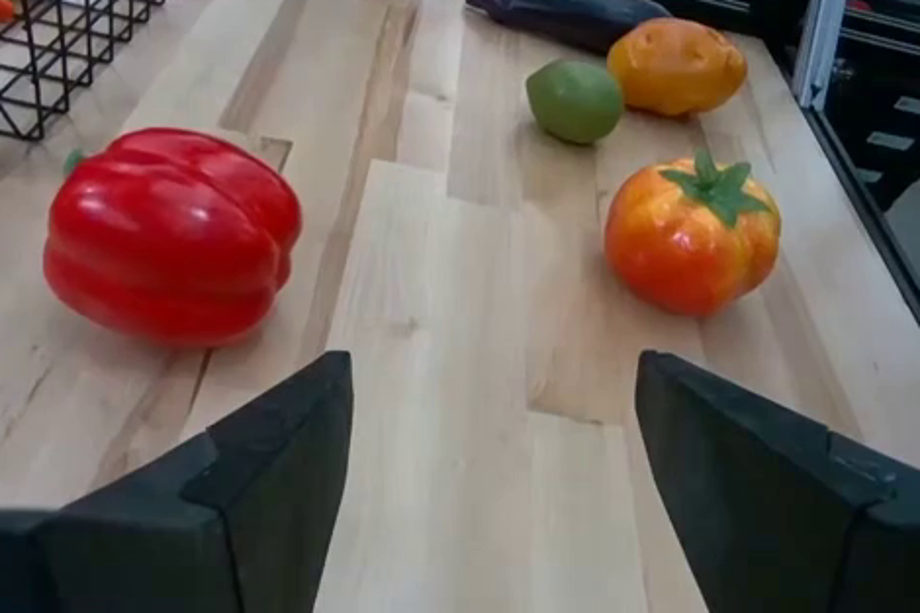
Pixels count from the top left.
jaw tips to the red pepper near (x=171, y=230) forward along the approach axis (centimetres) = 10.5
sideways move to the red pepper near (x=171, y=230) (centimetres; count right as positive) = -10.0
